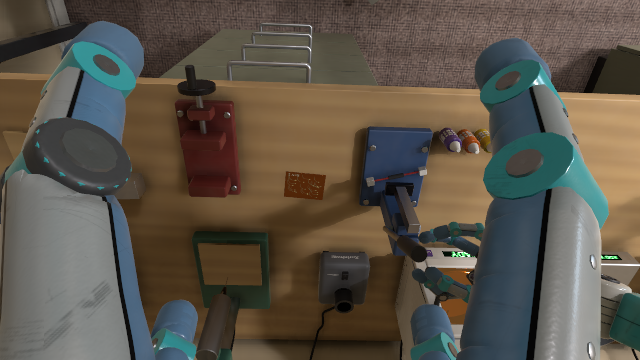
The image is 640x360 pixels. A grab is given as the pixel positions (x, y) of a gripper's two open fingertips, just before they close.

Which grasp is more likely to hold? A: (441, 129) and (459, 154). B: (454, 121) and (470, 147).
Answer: A

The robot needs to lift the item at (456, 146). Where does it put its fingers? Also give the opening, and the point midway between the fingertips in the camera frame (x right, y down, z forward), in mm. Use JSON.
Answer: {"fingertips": [[447, 159], [456, 124]], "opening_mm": 69, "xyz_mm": [235, -67, 650]}

